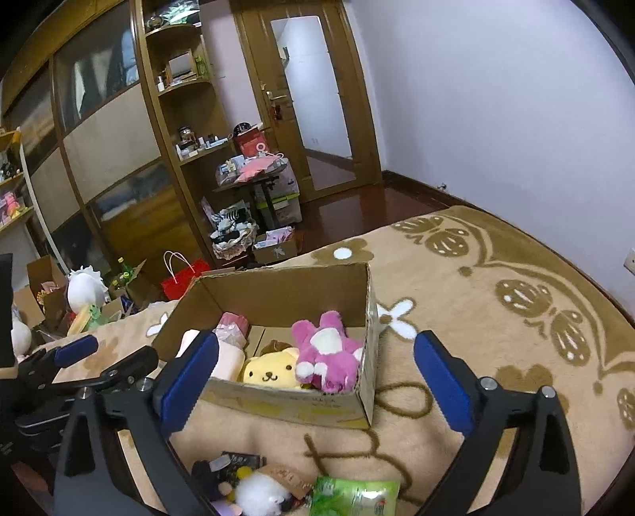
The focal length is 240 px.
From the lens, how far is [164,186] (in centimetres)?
117.9

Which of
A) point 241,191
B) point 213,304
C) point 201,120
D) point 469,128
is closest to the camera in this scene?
point 213,304

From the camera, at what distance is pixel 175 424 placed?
6.0 centimetres

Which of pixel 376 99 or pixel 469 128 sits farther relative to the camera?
pixel 376 99

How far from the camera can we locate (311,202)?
208.4 cm

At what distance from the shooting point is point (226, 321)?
13.40 inches

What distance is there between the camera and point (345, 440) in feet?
0.67

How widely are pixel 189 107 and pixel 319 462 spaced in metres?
1.68

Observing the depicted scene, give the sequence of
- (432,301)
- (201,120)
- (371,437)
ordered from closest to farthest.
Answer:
(371,437), (432,301), (201,120)

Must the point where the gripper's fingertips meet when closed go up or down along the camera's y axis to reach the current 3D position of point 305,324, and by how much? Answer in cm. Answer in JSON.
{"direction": "down", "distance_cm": 3.7}

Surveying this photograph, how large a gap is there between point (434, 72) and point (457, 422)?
1.65 m

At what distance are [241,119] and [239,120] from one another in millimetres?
15

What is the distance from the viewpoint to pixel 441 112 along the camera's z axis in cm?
115.0

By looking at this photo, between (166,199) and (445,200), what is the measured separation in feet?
5.87

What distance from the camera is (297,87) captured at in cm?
155.8

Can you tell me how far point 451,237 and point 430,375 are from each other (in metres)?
0.42

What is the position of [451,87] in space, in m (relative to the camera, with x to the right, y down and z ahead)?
(0.756, -0.996, 0.962)

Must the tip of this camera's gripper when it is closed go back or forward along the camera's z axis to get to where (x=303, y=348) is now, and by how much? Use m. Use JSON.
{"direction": "forward", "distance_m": 0.130}

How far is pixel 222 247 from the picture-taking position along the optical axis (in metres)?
1.25

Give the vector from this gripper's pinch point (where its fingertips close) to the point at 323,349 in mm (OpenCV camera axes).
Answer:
(5, 53, 116)

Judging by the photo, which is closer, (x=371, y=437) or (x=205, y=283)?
(x=371, y=437)

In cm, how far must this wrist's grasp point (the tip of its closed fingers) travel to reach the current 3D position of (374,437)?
16.8

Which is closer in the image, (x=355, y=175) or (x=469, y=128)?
(x=469, y=128)

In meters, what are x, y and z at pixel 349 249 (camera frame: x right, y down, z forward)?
(0.063, -0.028, 0.477)

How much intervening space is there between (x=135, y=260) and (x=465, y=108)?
221.9cm

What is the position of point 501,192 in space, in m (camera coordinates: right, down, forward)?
(0.982, -0.380, 0.995)

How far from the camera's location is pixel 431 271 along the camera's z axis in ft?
1.20
